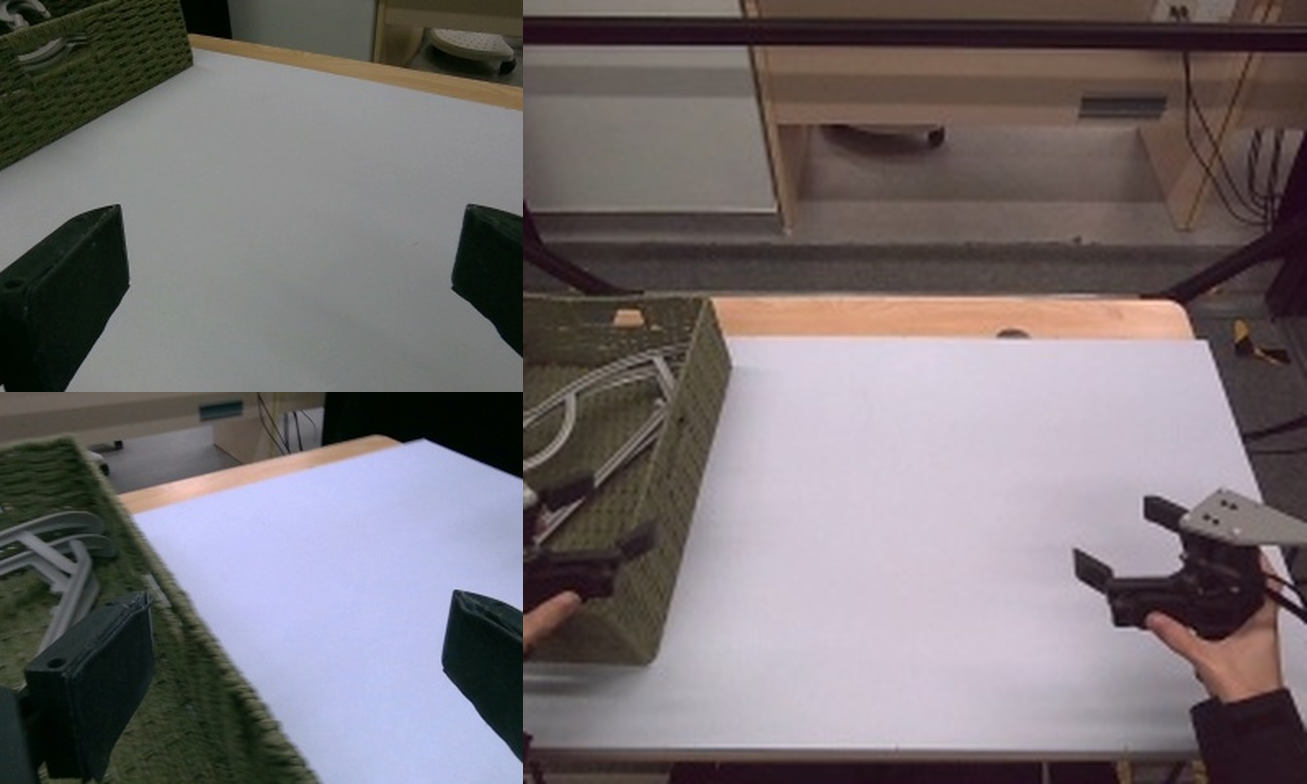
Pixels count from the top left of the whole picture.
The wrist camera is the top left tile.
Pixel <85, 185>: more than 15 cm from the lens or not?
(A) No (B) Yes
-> B
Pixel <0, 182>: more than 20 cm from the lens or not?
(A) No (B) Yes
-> B
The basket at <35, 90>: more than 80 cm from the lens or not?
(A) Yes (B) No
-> B
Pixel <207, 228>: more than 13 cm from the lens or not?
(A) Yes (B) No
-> A
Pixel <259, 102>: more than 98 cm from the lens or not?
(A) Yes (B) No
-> B
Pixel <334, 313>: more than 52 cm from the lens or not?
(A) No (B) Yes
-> A
